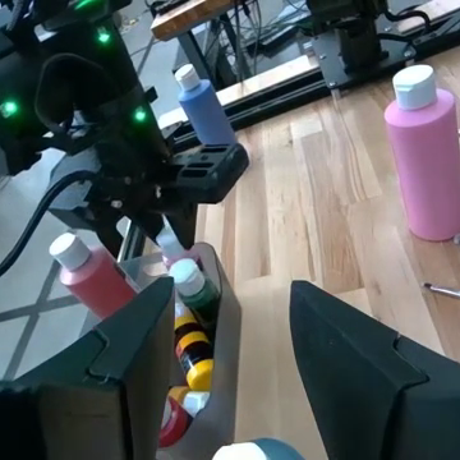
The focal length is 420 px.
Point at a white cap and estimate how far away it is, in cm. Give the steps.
Location: (414, 81)
Opposite edges: (411, 67), (418, 107)
Apparent size = sqrt((418 - 411)^2 + (107 - 67)^2) = 41 px
Real size: about 3.0 cm
Depth = focal length * real size / apparent size = 420 * 3.0 / 41 = 30.7 cm
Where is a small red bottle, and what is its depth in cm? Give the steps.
Location: (93, 279)
Opposite edges: (71, 292), (109, 254)
Apparent size = sqrt((109 - 71)^2 + (292 - 254)^2) = 54 px
Real size: about 4.5 cm
Depth = focal length * real size / apparent size = 420 * 4.5 / 54 = 35.0 cm
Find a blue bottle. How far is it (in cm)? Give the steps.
Location: (201, 106)
Opposite edges: (186, 116), (217, 100)
Apparent size = sqrt((217 - 186)^2 + (116 - 100)^2) = 35 px
Real size: about 4.7 cm
Depth = focal length * real size / apparent size = 420 * 4.7 / 35 = 56.4 cm
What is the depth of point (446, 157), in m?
0.326
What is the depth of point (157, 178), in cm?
31.8
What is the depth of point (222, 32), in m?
2.600
